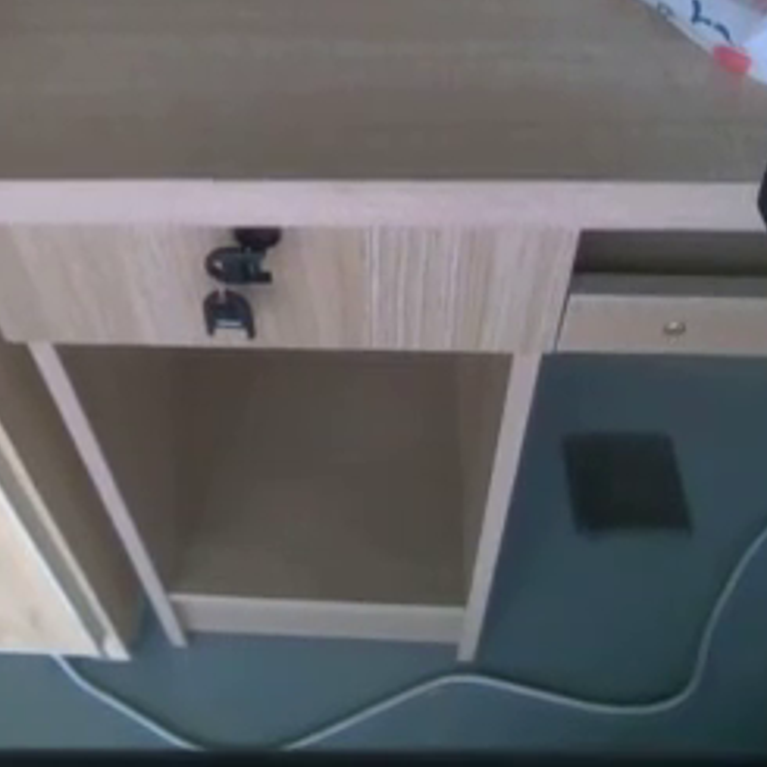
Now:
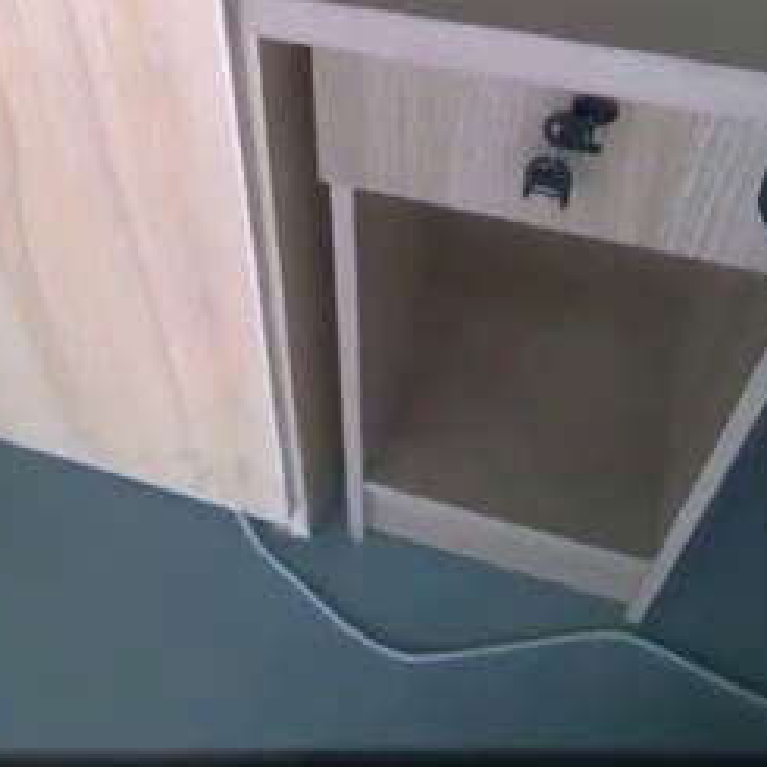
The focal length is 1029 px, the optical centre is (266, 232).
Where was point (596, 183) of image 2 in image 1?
[282, 304]
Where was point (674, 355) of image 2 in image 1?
[452, 386]
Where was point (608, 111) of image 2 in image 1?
[271, 237]
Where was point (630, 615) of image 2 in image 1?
[462, 654]
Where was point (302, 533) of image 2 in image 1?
[121, 656]
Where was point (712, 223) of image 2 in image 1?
[409, 319]
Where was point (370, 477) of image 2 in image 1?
[174, 589]
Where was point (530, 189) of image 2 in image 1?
[214, 324]
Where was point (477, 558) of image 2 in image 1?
[304, 635]
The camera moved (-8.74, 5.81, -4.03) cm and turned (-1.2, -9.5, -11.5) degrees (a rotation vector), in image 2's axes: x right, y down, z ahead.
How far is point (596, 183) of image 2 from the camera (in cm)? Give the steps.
In image 1: (282, 304)
Lens distortion: small
Corrected for the turn = (282, 304) rotated by (1.2, 9.5, 11.5) degrees = (441, 302)
Disparity in x = 441 - 596 = -155 px
Pixels from centre = 441 - 266 = 175 px
Depth = (focal length · move right - pixels from centre · move ahead) / disparity = (1029 · (-8.74) - 175 · (-4.03)) / (-155) = (-8993.46 - (-705.25)) / (-155) = -8288.21 / (-155) = 53.5 cm
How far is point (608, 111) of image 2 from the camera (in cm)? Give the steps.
In image 1: (271, 237)
Lens distortion: small
Corrected for the turn = (271, 237) rotated by (1.2, 9.5, 11.5) degrees = (443, 234)
Disparity in x = 443 - 608 = -165 px
Pixels from centre = 443 - 266 = 177 px
Depth = (focal length · move right - pixels from centre · move ahead) / disparity = (1029 · (-8.74) - 177 · (-4.03)) / (-165) = (-8993.46 - (-713.31)) / (-165) = -8280.15 / (-165) = 50.2 cm
